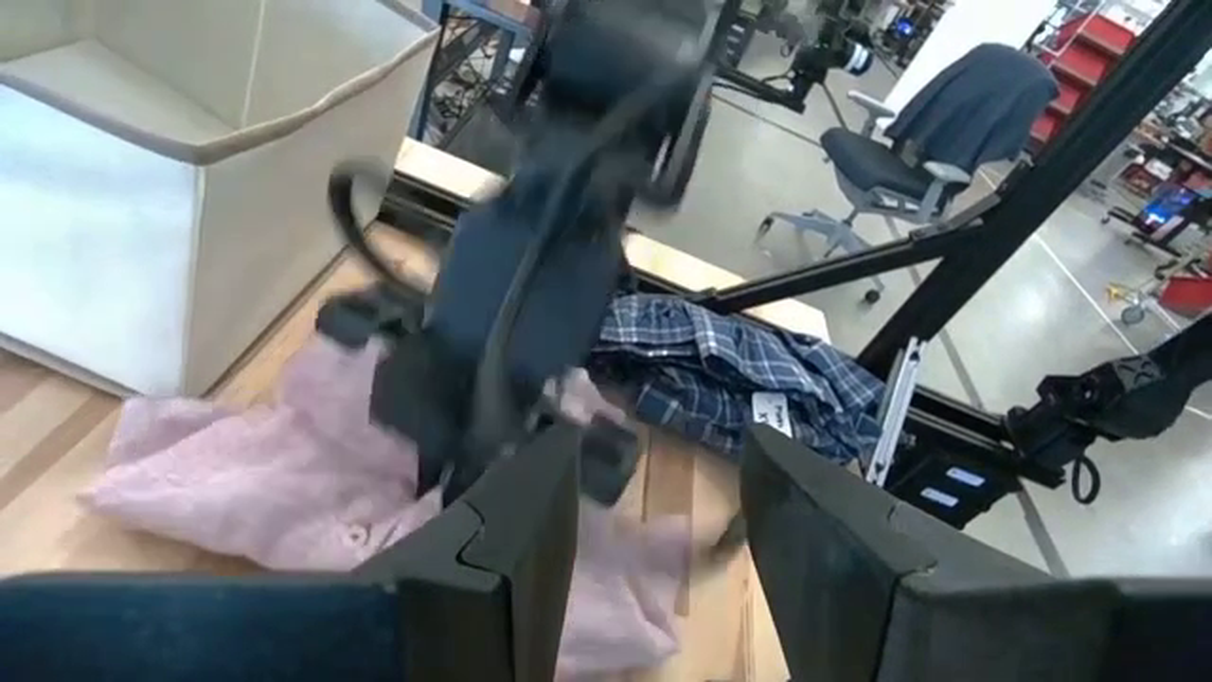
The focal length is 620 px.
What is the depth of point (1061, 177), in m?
0.500
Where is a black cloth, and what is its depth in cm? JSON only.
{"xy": [966, 122], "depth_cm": 262.8}
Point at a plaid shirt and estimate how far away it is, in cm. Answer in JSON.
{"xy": [701, 358], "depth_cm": 50.7}
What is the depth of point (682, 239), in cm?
286.5
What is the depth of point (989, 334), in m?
3.229
